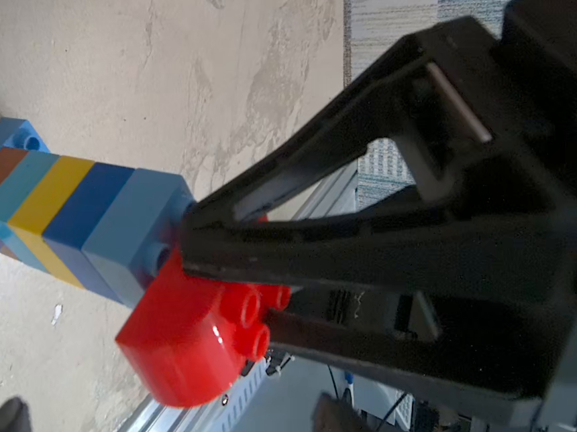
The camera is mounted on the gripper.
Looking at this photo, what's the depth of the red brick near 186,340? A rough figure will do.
About 11 cm from the camera.
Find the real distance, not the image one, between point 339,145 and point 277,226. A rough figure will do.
Best guess: 3 cm.
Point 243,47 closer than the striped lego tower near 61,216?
no
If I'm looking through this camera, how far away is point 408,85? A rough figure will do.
It's about 13 cm away.
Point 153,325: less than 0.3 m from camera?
yes
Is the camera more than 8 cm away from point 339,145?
yes
